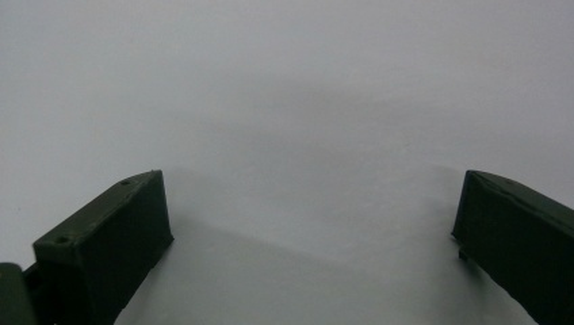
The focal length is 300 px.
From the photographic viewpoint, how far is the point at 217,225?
10.7cm

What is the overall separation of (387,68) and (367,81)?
1.2 cm

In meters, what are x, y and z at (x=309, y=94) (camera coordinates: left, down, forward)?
(-0.010, -0.030, 0.130)

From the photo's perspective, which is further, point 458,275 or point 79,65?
point 79,65

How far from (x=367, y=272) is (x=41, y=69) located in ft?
0.57

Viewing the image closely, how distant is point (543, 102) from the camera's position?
0.12 m

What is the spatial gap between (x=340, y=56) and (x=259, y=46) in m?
0.04

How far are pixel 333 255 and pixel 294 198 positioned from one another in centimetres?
2.4

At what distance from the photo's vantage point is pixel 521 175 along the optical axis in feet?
0.37

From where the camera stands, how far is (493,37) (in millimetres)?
138

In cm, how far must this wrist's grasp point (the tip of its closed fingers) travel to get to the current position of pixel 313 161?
0.8

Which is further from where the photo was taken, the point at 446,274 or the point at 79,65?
the point at 79,65

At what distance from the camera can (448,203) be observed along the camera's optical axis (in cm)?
11.0

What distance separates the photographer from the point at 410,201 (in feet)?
0.36

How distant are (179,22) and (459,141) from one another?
0.14 meters

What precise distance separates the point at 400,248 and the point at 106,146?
0.12 meters

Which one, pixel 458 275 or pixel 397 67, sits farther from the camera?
pixel 397 67

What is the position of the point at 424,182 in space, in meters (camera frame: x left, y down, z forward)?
(-0.052, 0.008, 0.111)

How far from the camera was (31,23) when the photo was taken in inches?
6.12

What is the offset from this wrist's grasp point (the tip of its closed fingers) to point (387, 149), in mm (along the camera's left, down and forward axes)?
(-31, -12, 4)

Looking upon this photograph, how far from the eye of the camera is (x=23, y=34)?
15.2 centimetres

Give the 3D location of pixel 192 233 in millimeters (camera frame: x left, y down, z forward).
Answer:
(34, 26, 106)

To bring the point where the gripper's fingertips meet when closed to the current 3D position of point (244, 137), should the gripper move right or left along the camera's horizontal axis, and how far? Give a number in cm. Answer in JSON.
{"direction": "left", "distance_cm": 2.6}

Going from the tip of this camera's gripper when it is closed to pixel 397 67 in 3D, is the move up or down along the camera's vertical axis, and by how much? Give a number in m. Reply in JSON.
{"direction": "up", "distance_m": 0.050}

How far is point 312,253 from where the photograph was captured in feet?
0.33
